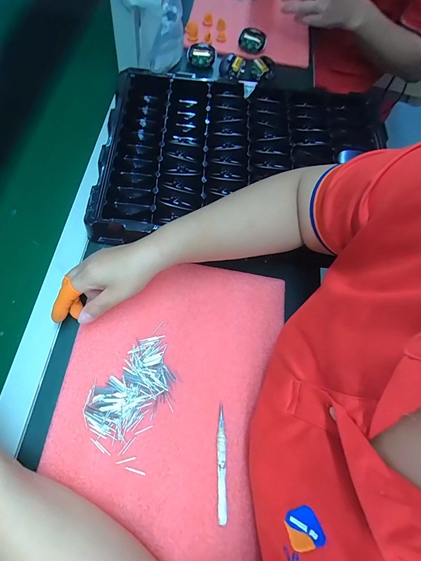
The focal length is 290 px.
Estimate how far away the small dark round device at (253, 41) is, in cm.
59.8
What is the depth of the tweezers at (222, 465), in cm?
31.4
